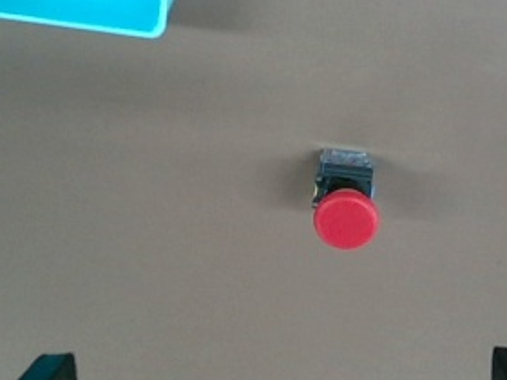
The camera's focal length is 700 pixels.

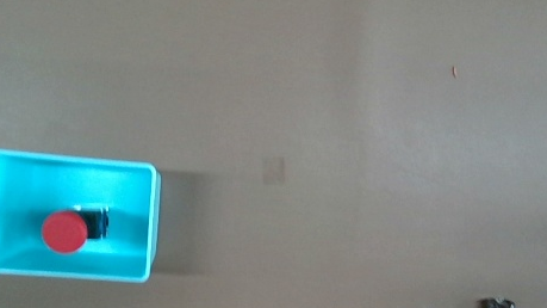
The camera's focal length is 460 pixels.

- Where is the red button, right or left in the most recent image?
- Left.
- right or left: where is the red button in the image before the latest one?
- Right.
